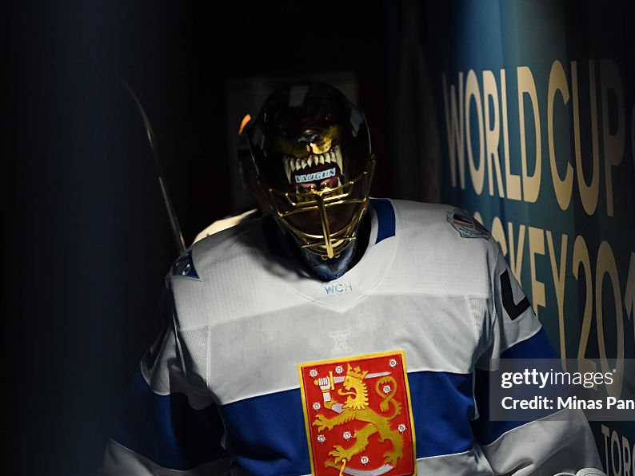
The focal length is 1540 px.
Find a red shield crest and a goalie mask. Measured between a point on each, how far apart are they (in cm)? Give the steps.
Red shield crest: pixel (358, 421), depth ≈ 285.6 cm
Goalie mask: pixel (313, 165), depth ≈ 283.2 cm
Offset in the image plane ≈ 48.0 cm
Depth offset = 285.6 − 283.2 = 2.4 cm
Straight-line distance = √(offset in the image plane² + depth offset²) = √(48.0² + 2.4²) = 48.1 cm
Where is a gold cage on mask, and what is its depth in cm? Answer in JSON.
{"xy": [323, 213], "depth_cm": 282.3}
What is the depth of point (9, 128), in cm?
344.0
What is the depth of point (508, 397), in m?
3.012
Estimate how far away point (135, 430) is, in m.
3.056
